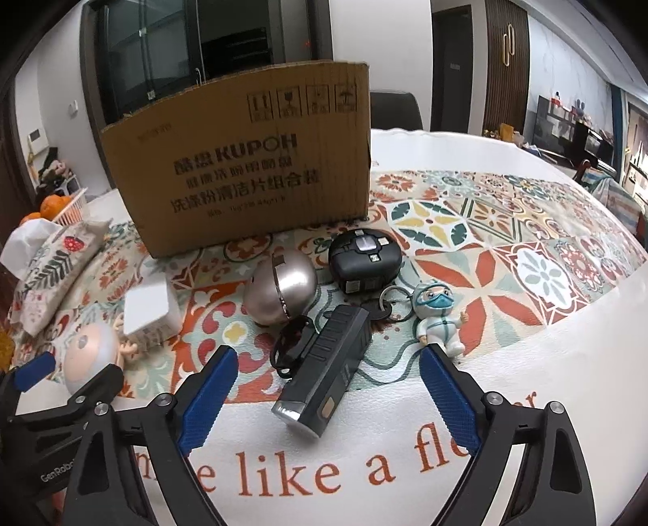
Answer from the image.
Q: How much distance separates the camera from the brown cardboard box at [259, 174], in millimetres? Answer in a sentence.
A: The brown cardboard box at [259, 174] sits 183mm from the camera.
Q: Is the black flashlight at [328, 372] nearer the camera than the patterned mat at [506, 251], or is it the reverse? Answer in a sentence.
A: Looking at the black flashlight at [328, 372] and the patterned mat at [506, 251], the camera sits closer to the black flashlight.
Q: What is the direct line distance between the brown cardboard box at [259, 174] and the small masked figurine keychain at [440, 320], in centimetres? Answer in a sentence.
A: The distance of the brown cardboard box at [259, 174] from the small masked figurine keychain at [440, 320] is about 16.8cm.
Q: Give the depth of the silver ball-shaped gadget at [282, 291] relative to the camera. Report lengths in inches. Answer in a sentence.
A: From where the picture was taken, the silver ball-shaped gadget at [282, 291] is about 5.3in away.
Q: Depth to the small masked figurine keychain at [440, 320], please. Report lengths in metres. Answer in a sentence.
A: In camera coordinates, the small masked figurine keychain at [440, 320] has a depth of 0.132m.
